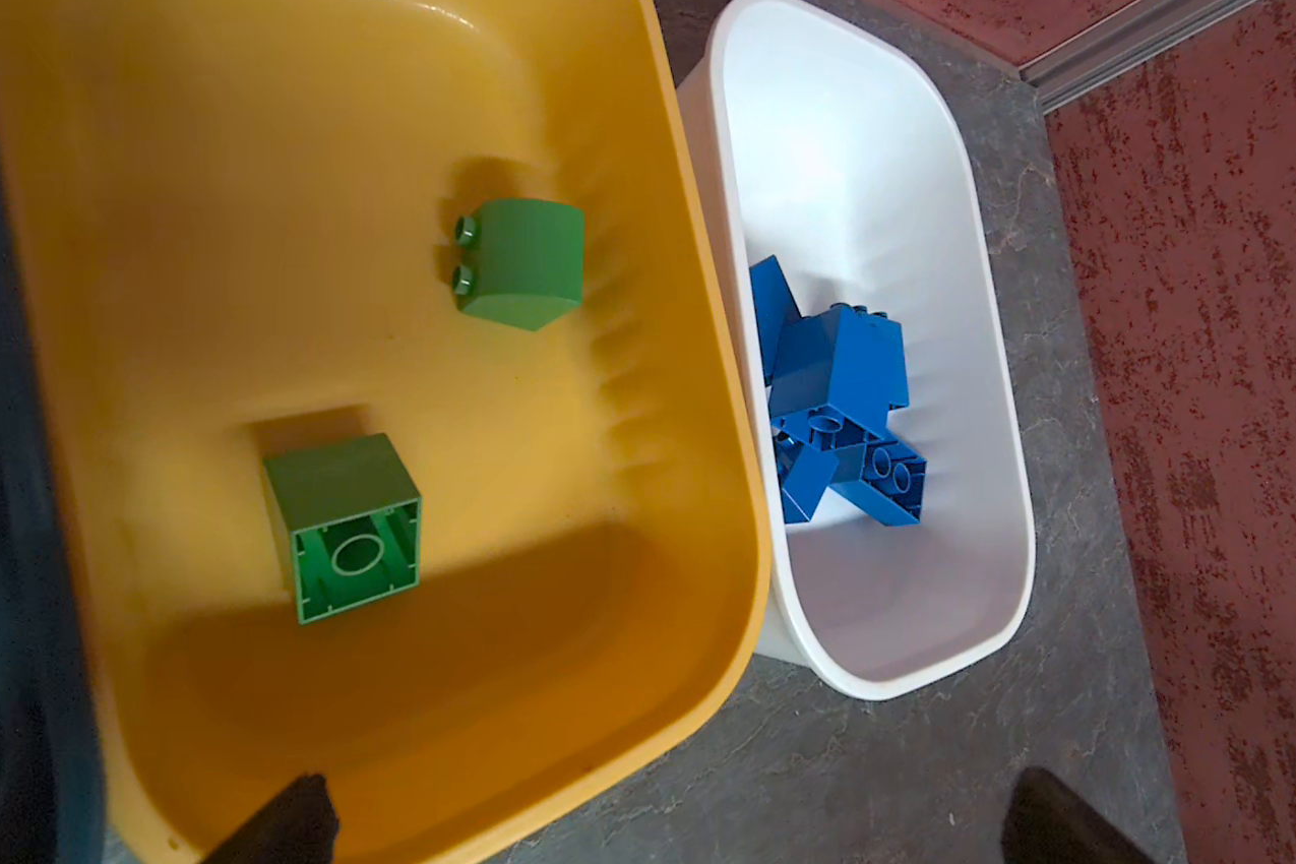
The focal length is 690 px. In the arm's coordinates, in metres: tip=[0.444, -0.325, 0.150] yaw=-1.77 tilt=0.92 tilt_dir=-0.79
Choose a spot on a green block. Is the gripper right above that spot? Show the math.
Green block: pixel (342, 494)
Going straight down, the gripper lands at: (392, 712)
Offset right in the image ≈ -0.024 m
Offset up in the image ≈ 0.052 m
Image right, in the arm's axes = (cos(yaw), sin(yaw)) = (cos(-1.77), sin(-1.77)) = (-0.198, -0.980)
Image up, in the arm's axes = (-sin(yaw), cos(yaw)) = (0.980, -0.198)
Move = offset right × image right + offset up × image up = -0.024 × (-0.198, -0.980) + 0.052 × (0.980, -0.198) = (0.056, 0.013) m
Goal = tip + move = (0.444, -0.325) + (0.056, 0.013) = (0.500, -0.312) m
Distance to move = √(0.056² + 0.013²) = 0.057 m
Lined up (within 0.02 m)? 0.057 ≥ 0.02, so no
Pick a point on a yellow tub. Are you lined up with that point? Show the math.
Yellow tub: pixel (314, 28)
Going straight down, the gripper lands at: (392, 712)
Offset right in the image ≈ -0.043 m
Offset up in the image ≈ 0.190 m
Image right, in the arm's axes = (cos(yaw), sin(yaw)) = (cos(-1.77), sin(-1.77)) = (-0.198, -0.980)
Image up, in the arm's axes = (-sin(yaw), cos(yaw)) = (0.980, -0.198)
Move = offset right × image right + offset up × image up = -0.043 × (-0.198, -0.980) + 0.190 × (0.980, -0.198) = (0.195, 0.005) m
Goal = tip + move = (0.444, -0.325) + (0.195, 0.005) = (0.639, -0.320) m
Distance to move = √(0.195² + 0.005²) = 0.195 m
Lined up (within 0.02 m)? 0.195 ≥ 0.02, so no
